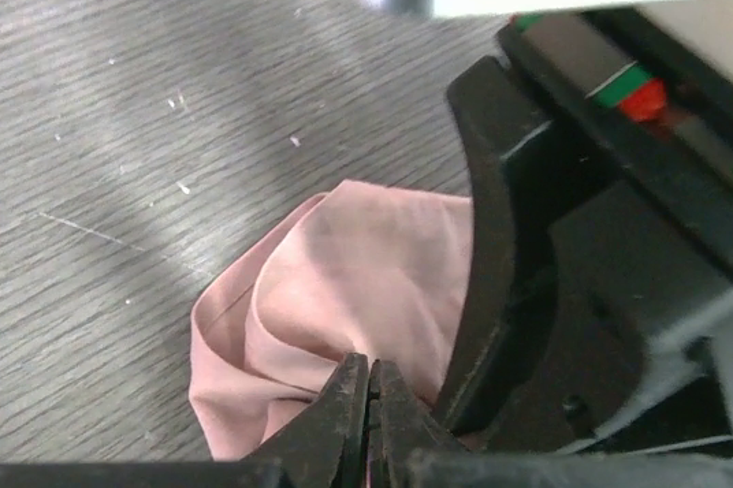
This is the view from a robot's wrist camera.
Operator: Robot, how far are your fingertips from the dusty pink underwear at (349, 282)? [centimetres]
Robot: 3.3
